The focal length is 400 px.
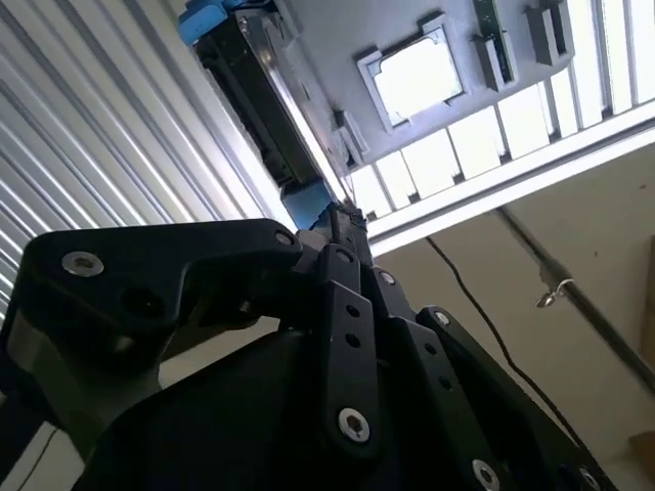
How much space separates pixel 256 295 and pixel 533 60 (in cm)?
27.9

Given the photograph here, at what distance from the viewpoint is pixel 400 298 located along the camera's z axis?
4.54 inches

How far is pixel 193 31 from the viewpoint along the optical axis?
132 mm

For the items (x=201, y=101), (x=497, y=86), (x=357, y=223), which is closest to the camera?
(x=357, y=223)

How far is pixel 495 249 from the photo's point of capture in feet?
4.08

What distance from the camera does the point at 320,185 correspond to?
0.17m

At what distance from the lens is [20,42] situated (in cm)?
27.7

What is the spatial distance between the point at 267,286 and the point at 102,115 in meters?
0.28

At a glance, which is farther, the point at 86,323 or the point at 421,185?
the point at 421,185

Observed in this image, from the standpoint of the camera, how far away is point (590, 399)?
1.52 meters

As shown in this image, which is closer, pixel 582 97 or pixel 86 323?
pixel 86 323

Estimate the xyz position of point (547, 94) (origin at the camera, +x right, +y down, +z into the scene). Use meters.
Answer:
(0.164, -0.116, 0.301)

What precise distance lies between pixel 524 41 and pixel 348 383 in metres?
0.29

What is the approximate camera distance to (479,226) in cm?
121.0

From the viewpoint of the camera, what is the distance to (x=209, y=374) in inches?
2.68

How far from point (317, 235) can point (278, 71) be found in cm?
6.9

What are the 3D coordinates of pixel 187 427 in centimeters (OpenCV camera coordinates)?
(-2.0, 2.6, 5.8)

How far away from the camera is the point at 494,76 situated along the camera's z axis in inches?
10.41

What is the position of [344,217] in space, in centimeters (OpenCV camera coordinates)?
(0.6, -1.2, 15.3)

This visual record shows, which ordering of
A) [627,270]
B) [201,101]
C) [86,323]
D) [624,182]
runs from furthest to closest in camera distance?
[627,270] > [624,182] > [201,101] > [86,323]

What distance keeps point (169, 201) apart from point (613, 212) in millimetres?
1330

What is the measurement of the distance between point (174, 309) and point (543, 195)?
130.4 centimetres

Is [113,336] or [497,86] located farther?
[497,86]
